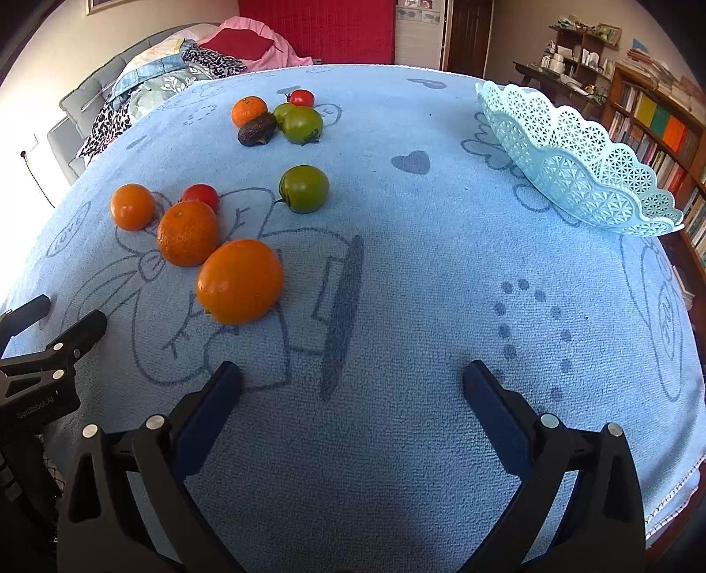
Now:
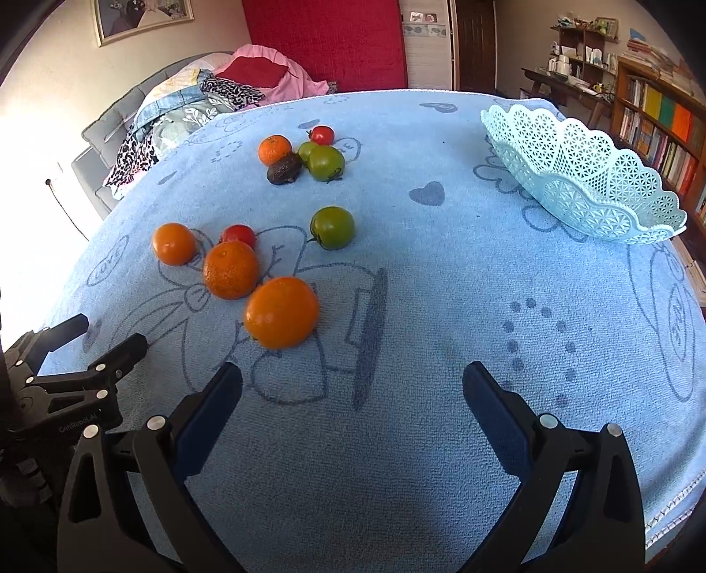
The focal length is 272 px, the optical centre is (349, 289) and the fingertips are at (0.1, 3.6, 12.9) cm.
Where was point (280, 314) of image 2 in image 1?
[236, 282]
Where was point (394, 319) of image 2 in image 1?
[370, 294]
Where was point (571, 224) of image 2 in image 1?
[565, 206]
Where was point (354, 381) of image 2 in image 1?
[322, 365]
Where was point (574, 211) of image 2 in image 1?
[573, 192]
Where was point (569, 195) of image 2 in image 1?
[571, 173]
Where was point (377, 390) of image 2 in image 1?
[350, 376]
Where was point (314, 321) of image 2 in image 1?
[277, 292]
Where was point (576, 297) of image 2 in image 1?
[570, 283]
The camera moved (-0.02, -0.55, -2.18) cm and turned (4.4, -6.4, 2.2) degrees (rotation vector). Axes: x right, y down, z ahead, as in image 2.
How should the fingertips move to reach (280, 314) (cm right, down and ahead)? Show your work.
In image 1: (236, 282)
Lens distortion: too large to triangulate
Depth ≈ 13.2 cm
Right of the camera ≈ -3.5 cm
Down from the camera ≈ 1.3 cm
From the fingertips = (right, down, depth) − fingertips = (-3.5, 1.3, 13.2) − (0.1, 3.6, 12.9) = (-3.6, -2.3, 0.3) cm
Between the fingers? no
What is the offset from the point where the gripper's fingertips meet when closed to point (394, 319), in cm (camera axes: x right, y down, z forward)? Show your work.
In image 1: (370, 294)
Lens distortion: small
Corrected for the turn = (370, 294) rotated by (-4.4, 6.4, -2.2) degrees = (402, 314)
Disparity in x = 402 − 394 = 8 px, too small to triangulate
Depth ≈ 15.1 cm
Right of the camera = (x − centre x) × depth ÷ focal length = (394 − 349) × 15.1 ÷ 272 = 2.5 cm
Down from the camera = (y − centre y) × depth ÷ focal length = (319 − 289) × 15.1 ÷ 272 = 1.7 cm
From the fingertips = (right, down, depth) − fingertips = (2.5, 1.7, 15.1) − (0.1, 3.6, 12.9) = (2.4, -1.9, 2.2) cm
Between the fingers? no
